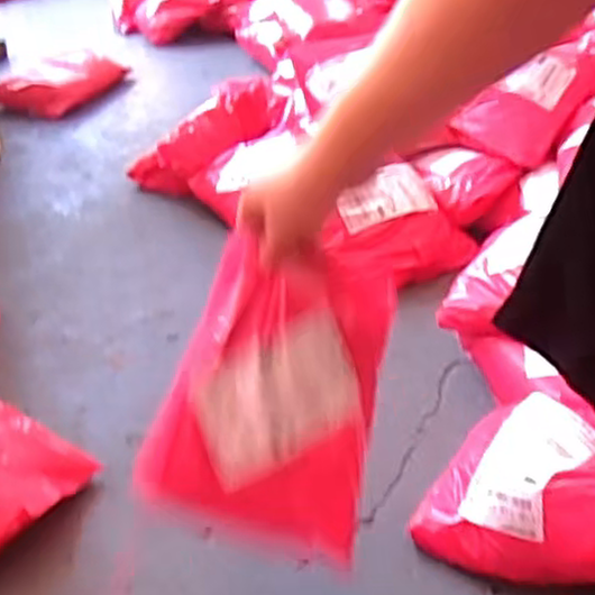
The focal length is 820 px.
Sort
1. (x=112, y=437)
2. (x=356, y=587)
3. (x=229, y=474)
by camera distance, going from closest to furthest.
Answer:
(x=229, y=474) < (x=356, y=587) < (x=112, y=437)

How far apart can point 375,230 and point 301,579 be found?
45.0 centimetres

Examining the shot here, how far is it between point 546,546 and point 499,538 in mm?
36

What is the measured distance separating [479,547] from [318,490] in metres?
0.171

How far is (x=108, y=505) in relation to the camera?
0.775 metres

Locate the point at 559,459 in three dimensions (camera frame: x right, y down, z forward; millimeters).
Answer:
(202, 125, 681)

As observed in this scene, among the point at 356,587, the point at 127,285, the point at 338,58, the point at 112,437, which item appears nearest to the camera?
the point at 356,587

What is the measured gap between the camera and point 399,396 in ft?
2.892

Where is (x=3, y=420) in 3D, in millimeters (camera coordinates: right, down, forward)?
(-283, 119, 775)

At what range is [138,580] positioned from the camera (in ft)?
2.292

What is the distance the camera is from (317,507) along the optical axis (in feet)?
2.001

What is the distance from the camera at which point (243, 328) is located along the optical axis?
2.008ft

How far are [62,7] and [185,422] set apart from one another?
191.3 centimetres

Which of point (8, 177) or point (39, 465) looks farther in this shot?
point (8, 177)

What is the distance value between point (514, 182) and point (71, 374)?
61.3 centimetres

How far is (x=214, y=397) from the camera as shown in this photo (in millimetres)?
599

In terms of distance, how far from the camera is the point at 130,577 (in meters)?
0.700

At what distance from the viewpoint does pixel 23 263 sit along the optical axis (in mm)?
1071

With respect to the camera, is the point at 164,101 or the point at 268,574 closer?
the point at 268,574

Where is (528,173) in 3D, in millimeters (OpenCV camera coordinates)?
(296, -163, 1104)

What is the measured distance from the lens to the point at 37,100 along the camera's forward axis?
149.7 centimetres

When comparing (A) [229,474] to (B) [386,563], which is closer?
(A) [229,474]

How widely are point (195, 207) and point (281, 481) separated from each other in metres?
0.665
